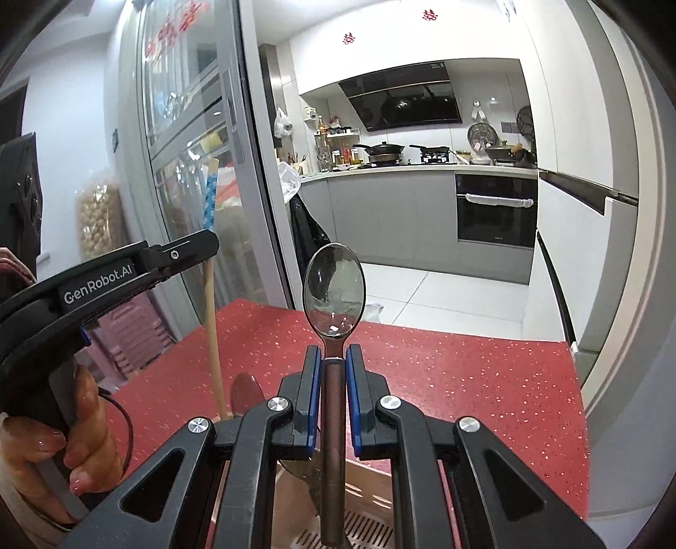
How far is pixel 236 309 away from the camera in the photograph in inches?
24.71

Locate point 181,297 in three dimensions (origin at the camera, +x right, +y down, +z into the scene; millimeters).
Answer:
(-684, 38, 1053)

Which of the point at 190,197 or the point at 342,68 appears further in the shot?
the point at 342,68

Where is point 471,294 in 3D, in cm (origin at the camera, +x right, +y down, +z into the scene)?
(92.4, 3.5, 152.3)

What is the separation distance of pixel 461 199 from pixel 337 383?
175.9 cm

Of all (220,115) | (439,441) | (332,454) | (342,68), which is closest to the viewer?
(439,441)

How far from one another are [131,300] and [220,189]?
0.954 m

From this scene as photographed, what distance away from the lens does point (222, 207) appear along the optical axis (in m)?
0.703

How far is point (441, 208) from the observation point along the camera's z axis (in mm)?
1618

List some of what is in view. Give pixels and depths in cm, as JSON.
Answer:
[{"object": "wooden box", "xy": [367, 498], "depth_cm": 13.8}, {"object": "metal spoon", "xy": [333, 291], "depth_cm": 14.0}, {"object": "chopstick", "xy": [211, 198], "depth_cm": 16.7}]

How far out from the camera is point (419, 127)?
1.829 m

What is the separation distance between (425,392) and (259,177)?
486 mm

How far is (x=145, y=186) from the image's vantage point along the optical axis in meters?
0.826

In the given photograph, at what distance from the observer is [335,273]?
143mm

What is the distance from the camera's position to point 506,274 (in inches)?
59.57

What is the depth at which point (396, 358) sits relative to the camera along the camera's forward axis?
388 mm

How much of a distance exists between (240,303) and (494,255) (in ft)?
5.380

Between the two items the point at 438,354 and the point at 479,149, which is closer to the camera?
the point at 438,354
